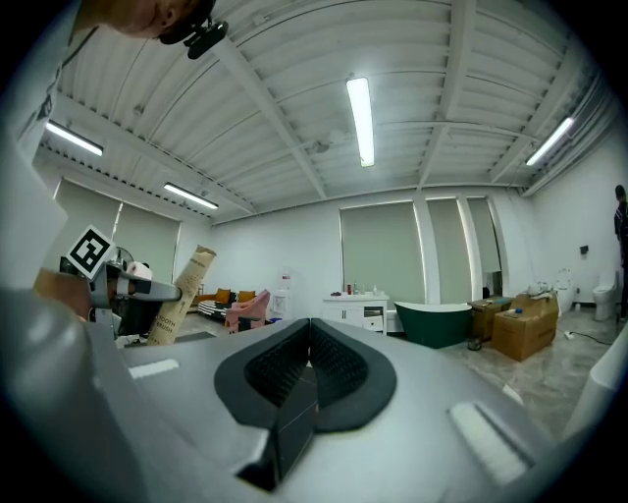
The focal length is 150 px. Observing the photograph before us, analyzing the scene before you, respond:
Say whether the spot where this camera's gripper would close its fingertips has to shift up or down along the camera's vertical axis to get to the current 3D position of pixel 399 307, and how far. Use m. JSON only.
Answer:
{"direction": "down", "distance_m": 0.818}

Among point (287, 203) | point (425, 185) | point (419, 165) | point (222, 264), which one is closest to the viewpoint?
point (419, 165)

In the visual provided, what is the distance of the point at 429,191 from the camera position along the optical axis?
240.4 cm

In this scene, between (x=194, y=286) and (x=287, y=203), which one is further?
(x=287, y=203)

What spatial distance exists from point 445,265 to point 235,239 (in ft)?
16.019

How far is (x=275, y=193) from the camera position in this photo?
3.057m

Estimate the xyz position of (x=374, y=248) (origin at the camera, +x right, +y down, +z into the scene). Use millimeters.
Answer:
(1211, 14, 2690)

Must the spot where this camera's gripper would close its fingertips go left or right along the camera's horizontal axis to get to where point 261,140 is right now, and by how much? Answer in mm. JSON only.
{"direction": "left", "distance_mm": 656}

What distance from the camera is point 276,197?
324.3 cm

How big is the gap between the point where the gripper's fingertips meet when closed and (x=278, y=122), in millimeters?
1853

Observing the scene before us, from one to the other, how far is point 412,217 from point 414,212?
0.388 ft

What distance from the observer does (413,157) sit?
1.890 meters

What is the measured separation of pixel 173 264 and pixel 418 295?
5.756m

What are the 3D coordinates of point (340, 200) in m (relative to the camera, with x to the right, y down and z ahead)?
(0.655, -0.997, 3.081)

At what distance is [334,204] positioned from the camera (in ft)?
10.207

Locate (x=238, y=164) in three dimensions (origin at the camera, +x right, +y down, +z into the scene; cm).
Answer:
(-116.8, -135.2, 211.6)

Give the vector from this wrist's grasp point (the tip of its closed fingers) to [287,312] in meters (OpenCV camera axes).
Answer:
(-0.420, 1.144, 2.461)

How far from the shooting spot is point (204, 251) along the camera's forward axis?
0.850 ft

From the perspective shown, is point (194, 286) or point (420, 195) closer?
point (194, 286)

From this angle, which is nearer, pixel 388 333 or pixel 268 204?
pixel 388 333

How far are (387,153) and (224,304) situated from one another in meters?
4.439

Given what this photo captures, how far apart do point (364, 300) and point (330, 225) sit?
1.633 metres

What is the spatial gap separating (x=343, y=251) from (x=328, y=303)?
3.621 ft

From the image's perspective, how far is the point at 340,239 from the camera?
292.0 cm

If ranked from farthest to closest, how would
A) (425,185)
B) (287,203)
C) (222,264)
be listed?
(222,264) → (287,203) → (425,185)

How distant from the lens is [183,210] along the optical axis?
3.423m

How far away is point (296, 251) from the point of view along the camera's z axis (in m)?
3.163
